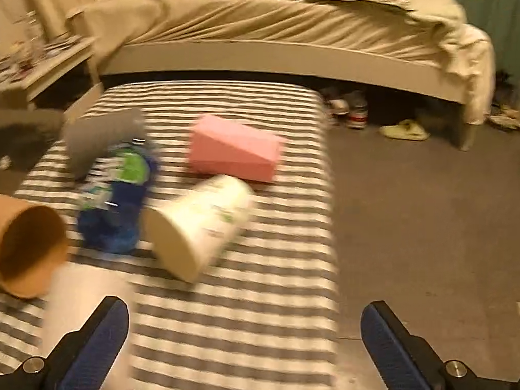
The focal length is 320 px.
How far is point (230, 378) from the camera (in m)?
0.207
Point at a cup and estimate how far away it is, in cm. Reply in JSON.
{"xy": [190, 229], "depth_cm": 22.6}
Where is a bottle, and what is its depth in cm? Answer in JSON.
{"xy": [111, 197], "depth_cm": 24.7}
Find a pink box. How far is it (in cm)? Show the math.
Location: (225, 146)
Endpoints: (190, 141), (279, 154)
Apparent span = sqrt((279 - 190)**2 + (154 - 141)**2) = 90 px
True span ~ 9.5 cm
Depth = focal length * true span / apparent span = 320 * 9.5 / 90 = 33.8 cm
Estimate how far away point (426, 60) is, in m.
1.040
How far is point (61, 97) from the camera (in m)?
1.135
